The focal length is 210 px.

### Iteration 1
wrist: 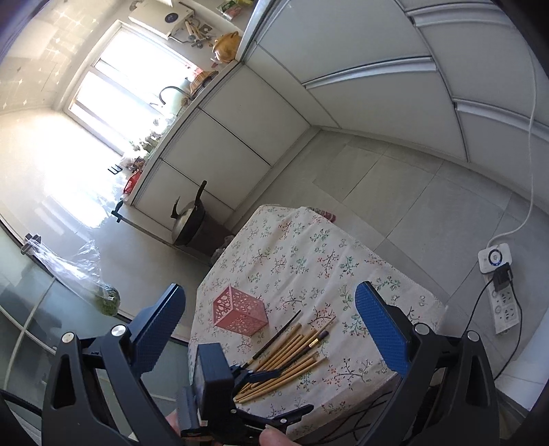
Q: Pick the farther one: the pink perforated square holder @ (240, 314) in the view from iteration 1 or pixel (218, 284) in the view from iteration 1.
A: Pixel (218, 284) in the view from iteration 1.
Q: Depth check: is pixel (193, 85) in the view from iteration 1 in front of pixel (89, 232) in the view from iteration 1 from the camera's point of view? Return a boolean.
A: False

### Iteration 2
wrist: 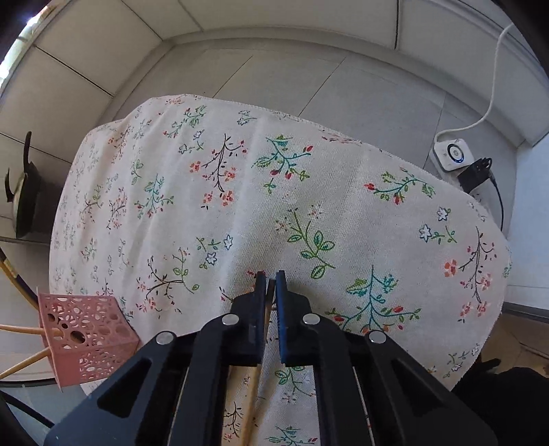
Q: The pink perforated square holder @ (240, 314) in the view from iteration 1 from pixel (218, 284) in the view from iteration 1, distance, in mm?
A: 319 millimeters.
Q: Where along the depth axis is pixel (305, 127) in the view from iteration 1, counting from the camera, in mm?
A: 1342 millimeters.
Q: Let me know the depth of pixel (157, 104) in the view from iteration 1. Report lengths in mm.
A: 1489 millimeters.
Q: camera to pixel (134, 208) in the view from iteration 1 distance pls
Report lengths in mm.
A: 1273 millimeters.
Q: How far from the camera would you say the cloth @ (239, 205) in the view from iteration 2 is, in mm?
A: 145 millimeters.
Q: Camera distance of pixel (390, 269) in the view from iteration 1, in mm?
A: 315 millimeters.
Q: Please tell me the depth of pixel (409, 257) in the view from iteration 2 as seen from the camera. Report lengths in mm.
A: 105 millimeters.
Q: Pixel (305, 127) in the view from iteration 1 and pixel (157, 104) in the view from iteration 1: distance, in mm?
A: 1354 millimeters.
